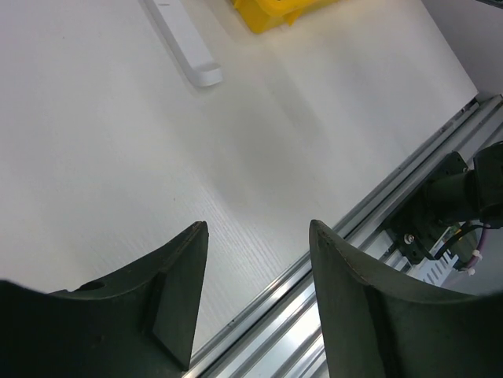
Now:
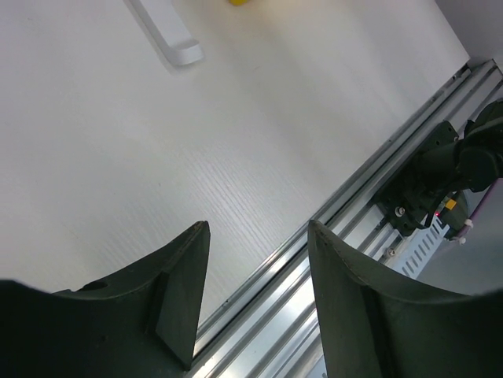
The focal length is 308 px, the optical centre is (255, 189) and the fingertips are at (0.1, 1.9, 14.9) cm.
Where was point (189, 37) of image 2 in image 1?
[211, 61]
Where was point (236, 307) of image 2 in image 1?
[242, 327]
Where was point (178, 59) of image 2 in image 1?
[199, 80]
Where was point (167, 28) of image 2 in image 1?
[191, 52]
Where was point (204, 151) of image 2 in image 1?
[219, 170]
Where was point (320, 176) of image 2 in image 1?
[330, 200]
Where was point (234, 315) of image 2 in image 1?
[240, 335]
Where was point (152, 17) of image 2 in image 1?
[178, 41]
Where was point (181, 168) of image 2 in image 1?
[196, 184]
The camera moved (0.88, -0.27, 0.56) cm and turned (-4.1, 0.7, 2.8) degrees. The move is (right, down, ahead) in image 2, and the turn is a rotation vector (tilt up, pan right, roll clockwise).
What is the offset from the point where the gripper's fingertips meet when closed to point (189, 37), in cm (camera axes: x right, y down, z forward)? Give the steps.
Same point in image 1: (211, 61)
Lens distortion: small
Corrected for the turn = (211, 61) rotated by (4.1, -0.7, -2.8) degrees = (199, 37)
Shift in x = 199 - 189 = 10 px
Pixels from centre = 199 - 255 = -56 px
Depth = (focal length × move right - pixels from centre × move ahead) / shift = (308 × 0.88 - (-56) × 0.56) / 10 = (271.04 - (-31.36)) / 10 = 302.4 / 10 = 30.2 cm
Right of the camera ≈ -6.6 cm
Down from the camera ≈ -15.0 cm
Offset = (right, down, depth) - fingertips = (-6.6, -15.0, 30.2) - (0.1, 1.9, 14.9) = (-6.7, -16.9, 15.3) cm
Between the fingers? no
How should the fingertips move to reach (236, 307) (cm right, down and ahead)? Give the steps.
Same point in image 1: (242, 327)
Lens distortion: small
Corrected for the turn = (242, 327) rotated by (4.1, -0.7, -2.8) degrees = (245, 302)
Shift in x = 245 - 236 = 9 px, too small to triangulate
Depth ≈ 30.1 cm
Right of the camera = (x - centre x) × depth / focal length = (236 - 255) × 30.1 / 308 = -1.9 cm
Down from the camera = (y - centre y) × depth / focal length = (307 - 189) × 30.1 / 308 = 11.5 cm
Offset = (right, down, depth) - fingertips = (-1.9, 11.5, 30.1) - (0.1, 1.9, 14.9) = (-2.0, 9.6, 15.2) cm
Between the fingers? no
